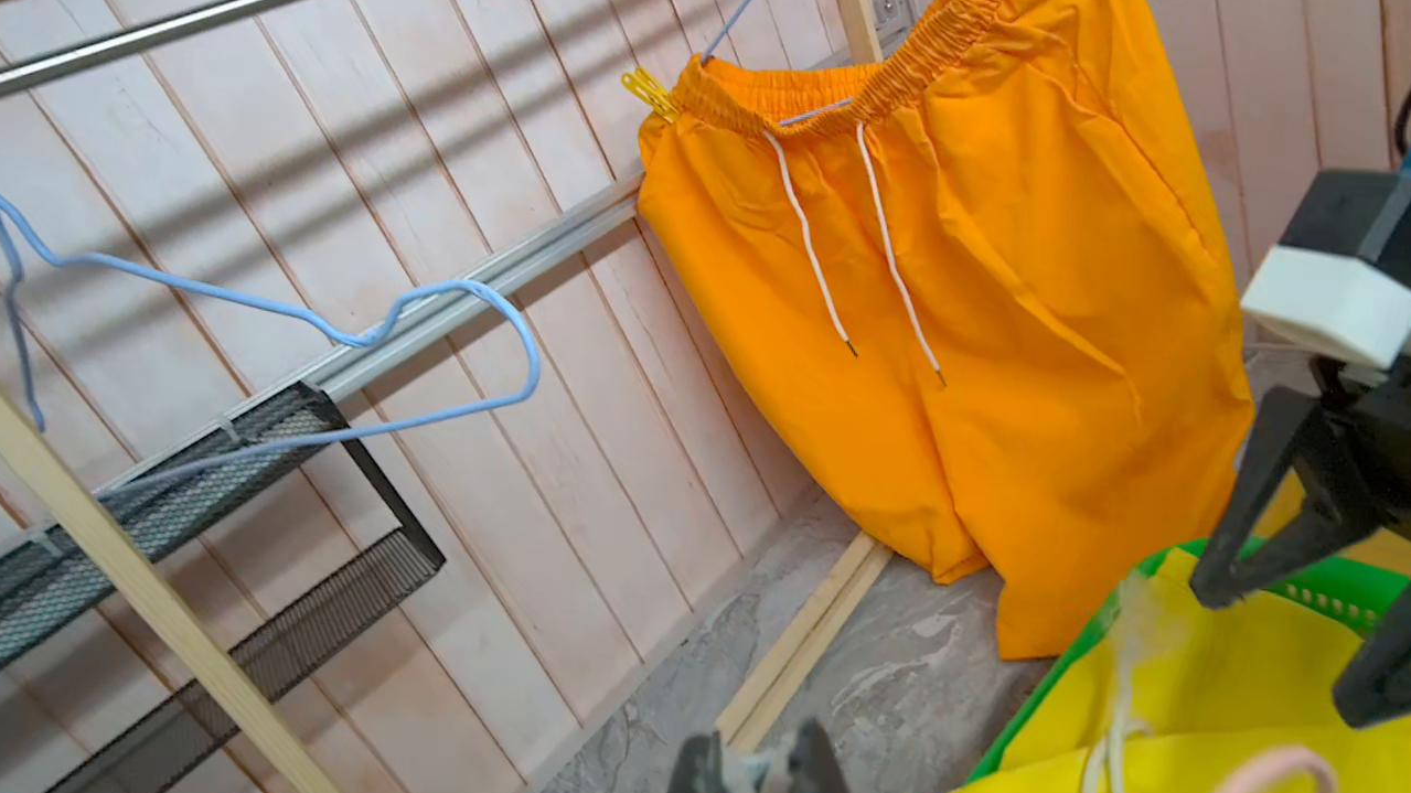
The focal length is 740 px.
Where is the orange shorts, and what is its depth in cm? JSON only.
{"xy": [939, 229], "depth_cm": 59.9}
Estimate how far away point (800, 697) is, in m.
0.590
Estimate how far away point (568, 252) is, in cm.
62.5
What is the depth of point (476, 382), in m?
0.617
